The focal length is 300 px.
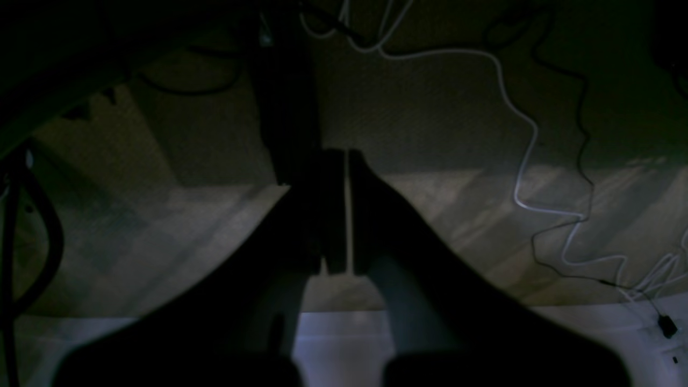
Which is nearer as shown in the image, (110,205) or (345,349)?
(110,205)

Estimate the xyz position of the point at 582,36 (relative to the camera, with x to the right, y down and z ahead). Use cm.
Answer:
(44.0, -29.2, 54.0)

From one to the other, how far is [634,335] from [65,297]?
219.4cm

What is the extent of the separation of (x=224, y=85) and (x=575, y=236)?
105.1cm

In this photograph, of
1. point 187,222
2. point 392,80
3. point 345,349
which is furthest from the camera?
point 345,349

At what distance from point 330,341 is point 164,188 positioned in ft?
2.702

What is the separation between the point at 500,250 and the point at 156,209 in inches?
39.72

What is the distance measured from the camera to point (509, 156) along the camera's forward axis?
708 millimetres

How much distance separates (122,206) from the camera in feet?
2.503

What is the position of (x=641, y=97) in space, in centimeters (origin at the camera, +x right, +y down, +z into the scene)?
(63.4, -20.6, 61.9)

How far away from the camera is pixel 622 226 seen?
0.876m

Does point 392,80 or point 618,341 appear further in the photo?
point 618,341

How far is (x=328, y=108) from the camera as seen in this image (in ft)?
2.001

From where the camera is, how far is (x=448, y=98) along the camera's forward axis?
1.994 ft

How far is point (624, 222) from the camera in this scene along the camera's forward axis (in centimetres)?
86.3

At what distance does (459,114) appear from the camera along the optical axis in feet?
2.076

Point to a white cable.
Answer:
[527,157]

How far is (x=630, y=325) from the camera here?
120.8 centimetres
